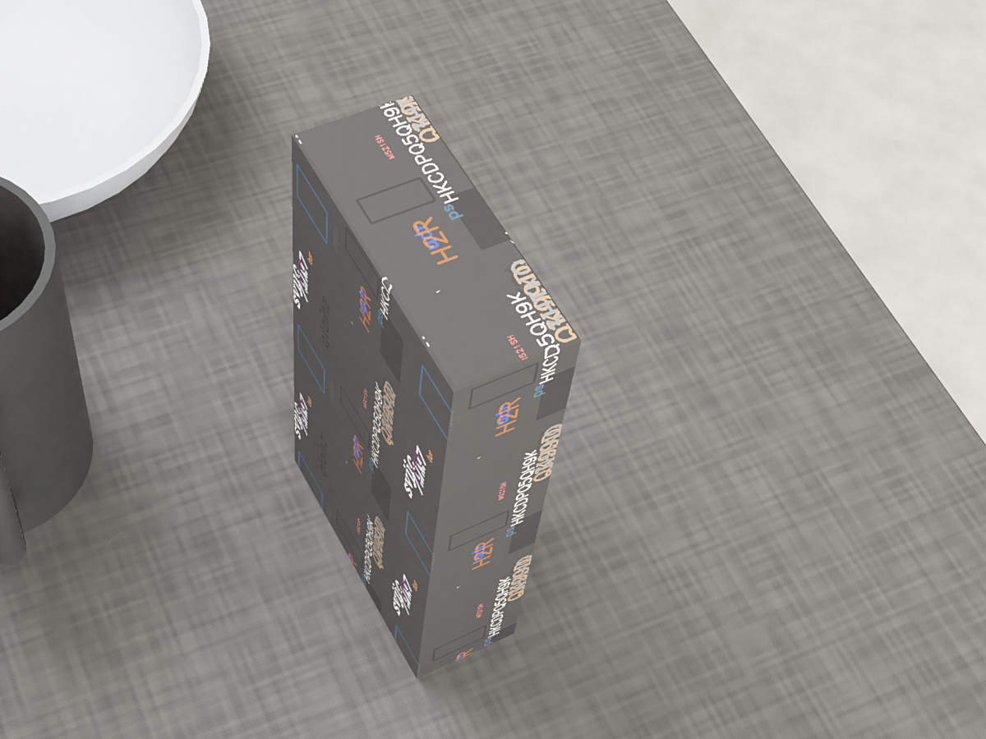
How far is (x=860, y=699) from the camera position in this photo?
22.07 inches

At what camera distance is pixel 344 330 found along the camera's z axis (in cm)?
47.8

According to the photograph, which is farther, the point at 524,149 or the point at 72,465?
the point at 524,149

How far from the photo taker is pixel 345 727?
53.8 cm

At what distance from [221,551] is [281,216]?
14.9cm

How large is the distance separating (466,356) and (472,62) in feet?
1.05

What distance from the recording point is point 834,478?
0.61 m

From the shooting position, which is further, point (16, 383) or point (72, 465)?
point (72, 465)

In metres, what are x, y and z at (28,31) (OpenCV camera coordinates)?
(-0.190, -0.138, 0.690)

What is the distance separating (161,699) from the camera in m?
0.54

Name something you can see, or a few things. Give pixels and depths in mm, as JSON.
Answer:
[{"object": "box", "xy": [421, 378], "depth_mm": 431}]

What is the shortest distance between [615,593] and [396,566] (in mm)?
91

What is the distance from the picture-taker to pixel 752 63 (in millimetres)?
1774

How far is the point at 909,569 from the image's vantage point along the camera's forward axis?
1.938 feet

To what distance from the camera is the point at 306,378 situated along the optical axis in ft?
1.76

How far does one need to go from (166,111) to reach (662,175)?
0.20 meters

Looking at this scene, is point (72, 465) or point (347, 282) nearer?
point (347, 282)

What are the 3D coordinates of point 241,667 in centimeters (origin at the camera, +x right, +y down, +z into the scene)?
(-8.2, 9.7, 54.7)
